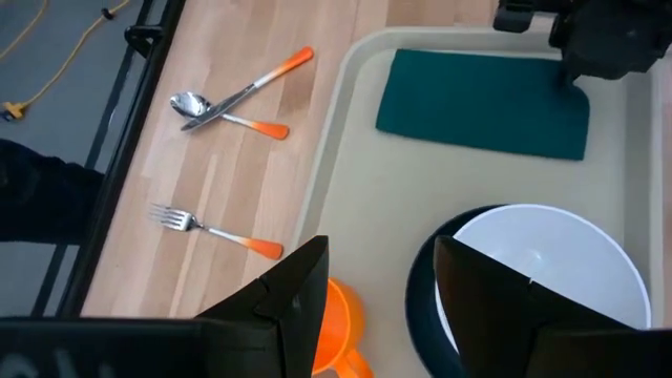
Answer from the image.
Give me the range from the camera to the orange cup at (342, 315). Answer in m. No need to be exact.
0.31
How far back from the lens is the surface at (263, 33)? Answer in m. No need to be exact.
0.55
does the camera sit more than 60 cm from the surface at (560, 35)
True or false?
False
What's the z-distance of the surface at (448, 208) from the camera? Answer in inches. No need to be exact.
15
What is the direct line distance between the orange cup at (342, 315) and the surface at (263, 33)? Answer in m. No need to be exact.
0.46
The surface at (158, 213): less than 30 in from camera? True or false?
True
